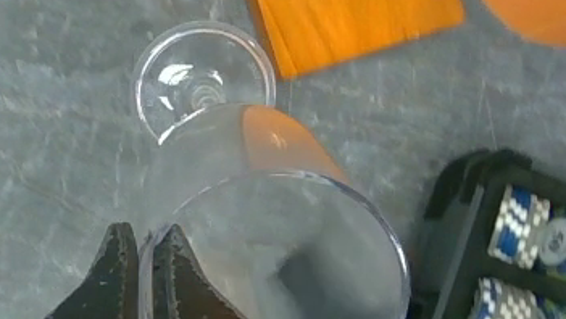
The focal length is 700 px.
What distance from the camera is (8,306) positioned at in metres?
0.366

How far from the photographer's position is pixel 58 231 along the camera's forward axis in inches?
14.80

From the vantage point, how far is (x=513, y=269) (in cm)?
40.8

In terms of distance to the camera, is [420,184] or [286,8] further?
[420,184]

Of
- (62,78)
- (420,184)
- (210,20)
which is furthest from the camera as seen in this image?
(420,184)

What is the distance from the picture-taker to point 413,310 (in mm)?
401

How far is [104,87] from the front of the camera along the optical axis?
1.265 ft

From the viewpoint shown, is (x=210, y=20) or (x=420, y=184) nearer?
(x=210, y=20)

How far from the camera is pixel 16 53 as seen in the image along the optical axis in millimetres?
370

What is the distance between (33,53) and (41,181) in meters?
0.072

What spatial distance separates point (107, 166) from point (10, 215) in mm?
60

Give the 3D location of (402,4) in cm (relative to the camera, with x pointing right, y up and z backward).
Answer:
(6.7, 9.0, -42.2)

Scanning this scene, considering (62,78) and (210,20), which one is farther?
(210,20)

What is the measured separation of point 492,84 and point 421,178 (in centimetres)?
7.6

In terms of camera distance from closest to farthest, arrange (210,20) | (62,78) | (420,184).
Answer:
(62,78), (210,20), (420,184)

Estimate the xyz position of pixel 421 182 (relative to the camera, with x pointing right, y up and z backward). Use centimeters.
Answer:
(8.2, -1.4, -44.8)

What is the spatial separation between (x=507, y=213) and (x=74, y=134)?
23.7 centimetres

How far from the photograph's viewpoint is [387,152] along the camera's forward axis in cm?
44.1

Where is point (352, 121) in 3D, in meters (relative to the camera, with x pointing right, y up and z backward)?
(0.040, 0.023, -0.434)

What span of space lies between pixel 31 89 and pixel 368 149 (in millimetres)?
203

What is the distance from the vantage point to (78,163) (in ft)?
1.247

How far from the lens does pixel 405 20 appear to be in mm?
423

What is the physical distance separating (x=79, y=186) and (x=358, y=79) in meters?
0.179
